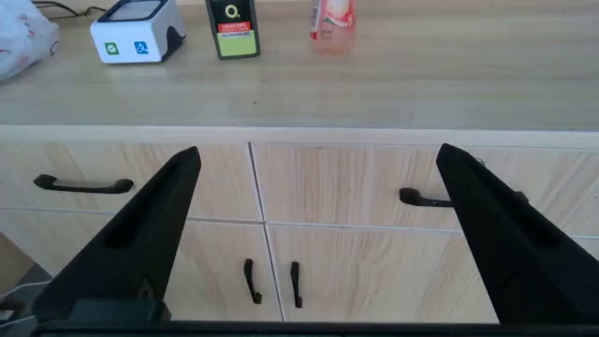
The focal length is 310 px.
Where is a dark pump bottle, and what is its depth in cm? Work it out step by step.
Pixel: (231, 38)
Edge pixels: (212, 31), (256, 24)
Size in the image = sqrt((256 - 212)^2 + (31 - 24)^2) = 45 px
Physical size ≈ 6.2 cm
Distance = focal length * physical size / size in the image = 310 * 6.2 / 45 = 42.7 cm
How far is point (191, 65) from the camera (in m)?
0.442
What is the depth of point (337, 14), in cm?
40.5
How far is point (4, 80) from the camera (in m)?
0.431
